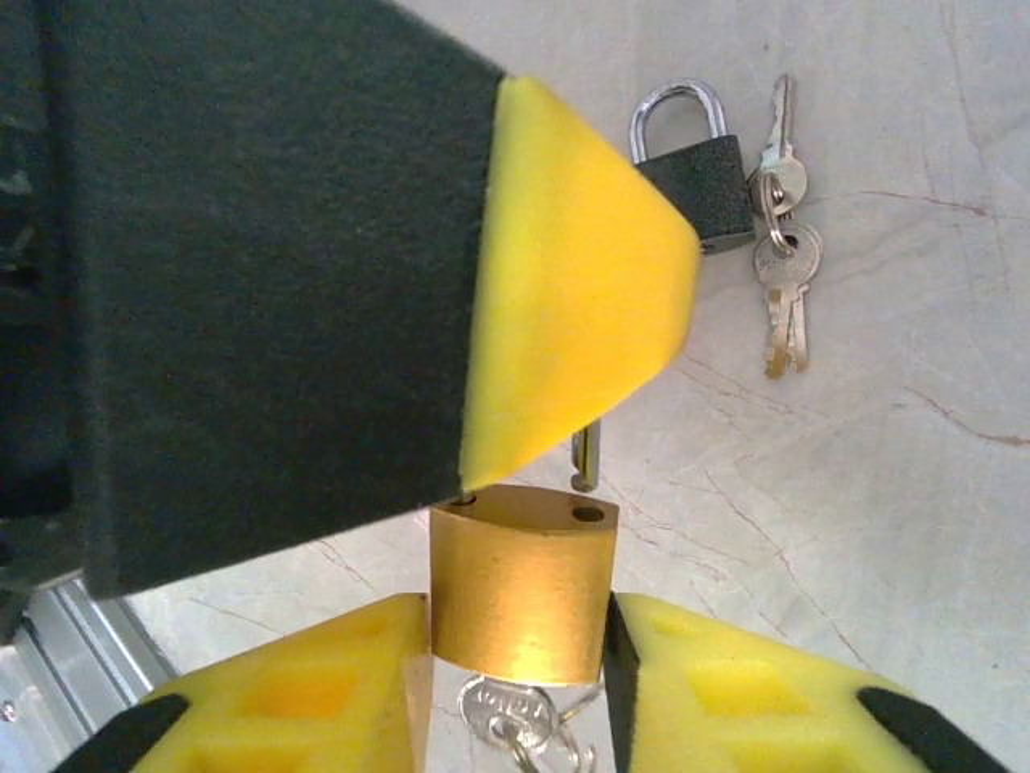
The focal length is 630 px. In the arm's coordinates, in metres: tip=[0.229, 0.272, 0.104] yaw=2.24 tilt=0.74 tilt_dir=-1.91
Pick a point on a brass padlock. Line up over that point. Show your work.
Brass padlock: at (523, 554)
Where the gripper would land: (517, 627)
Gap right in the picture ≈ 0.009 m
Gap up in the picture ≈ 0.012 m
Picture right, in the arm's axes = (cos(yaw), sin(yaw)) = (cos(2.24), sin(2.24)) = (-0.620, 0.784)
Picture up, in the arm's axes = (-sin(yaw), cos(yaw)) = (-0.784, -0.620)
Move = gap right × picture right + gap up × picture up = 0.009 × (-0.620, 0.784) + 0.012 × (-0.784, -0.620) = (-0.015, 0.000) m
New position = tip + move = (0.229, 0.272) + (-0.015, 0.000) = (0.214, 0.272) m
Length of the move = √((-0.015)² + 0.000²) = 0.015 m
Already lined up (within 0.02 m)? 0.015 < 0.02, so yes
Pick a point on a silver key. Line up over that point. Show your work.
Silver key: at (784, 274)
Where the gripper would land: (517, 627)
Gap right in the picture ≈ 0.037 m
Gap up in the picture ≈ 0.074 m
Picture right, in the arm's axes = (cos(yaw), sin(yaw)) = (cos(2.24), sin(2.24)) = (-0.620, 0.784)
Picture up, in the arm's axes = (-sin(yaw), cos(yaw)) = (-0.784, -0.620)
Move = gap right × picture right + gap up × picture up = 0.037 × (-0.620, 0.784) + 0.074 × (-0.784, -0.620) = (-0.081, -0.017) m
New position = tip + move = (0.229, 0.272) + (-0.081, -0.017) = (0.148, 0.255) m
Length of the move = √((-0.081)² + (-0.017)²) = 0.083 m
Already lined up (within 0.02 m)? 0.083 ≥ 0.02, so no
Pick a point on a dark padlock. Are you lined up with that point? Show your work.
Dark padlock: at (699, 177)
Where the gripper would land: (517, 627)
Gap right in the picture ≈ 0.018 m
Gap up in the picture ≈ 0.100 m
Picture right, in the arm's axes = (cos(yaw), sin(yaw)) = (cos(2.24), sin(2.24)) = (-0.620, 0.784)
Picture up, in the arm's axes = (-sin(yaw), cos(yaw)) = (-0.784, -0.620)
Move = gap right × picture right + gap up × picture up = 0.018 × (-0.620, 0.784) + 0.100 × (-0.784, -0.620) = (-0.090, -0.048) m
New position = tip + move = (0.229, 0.272) + (-0.090, -0.048) = (0.139, 0.224) m
Length of the move = √((-0.090)² + (-0.048)²) = 0.102 m
Lined up (within 0.02 m)? 0.102 ≥ 0.02, so no
